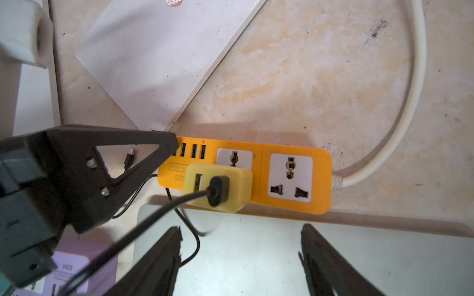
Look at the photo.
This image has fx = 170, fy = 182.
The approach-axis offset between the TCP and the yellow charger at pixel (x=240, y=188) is 17 millimeters.
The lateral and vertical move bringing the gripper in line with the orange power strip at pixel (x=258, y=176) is 17 millimeters right and 1 millimeter up.
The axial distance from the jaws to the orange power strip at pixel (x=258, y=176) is 55 millimeters.
